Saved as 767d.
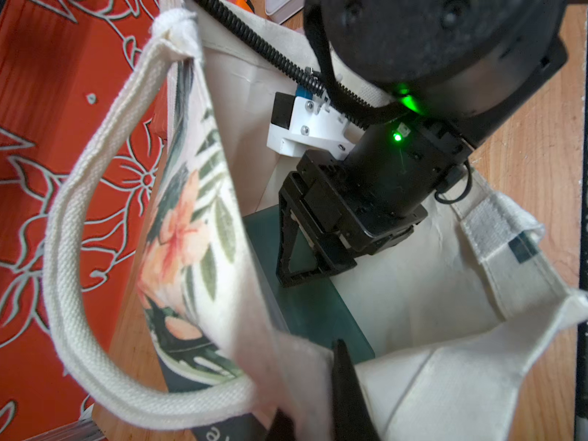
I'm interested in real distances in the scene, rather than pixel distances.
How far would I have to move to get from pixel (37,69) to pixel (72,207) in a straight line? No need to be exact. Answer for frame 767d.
0.57 m

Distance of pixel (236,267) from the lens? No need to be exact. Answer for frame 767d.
0.07 m

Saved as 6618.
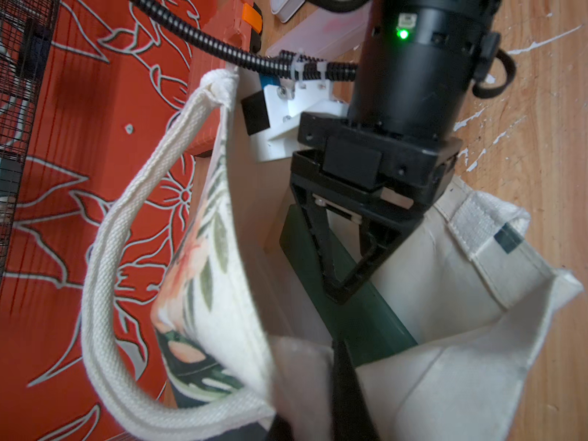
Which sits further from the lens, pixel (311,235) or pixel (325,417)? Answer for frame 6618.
pixel (311,235)

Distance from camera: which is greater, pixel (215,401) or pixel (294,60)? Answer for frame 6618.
pixel (294,60)

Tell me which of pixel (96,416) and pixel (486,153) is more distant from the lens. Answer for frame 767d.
pixel (96,416)

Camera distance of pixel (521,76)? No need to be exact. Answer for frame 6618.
0.20 m

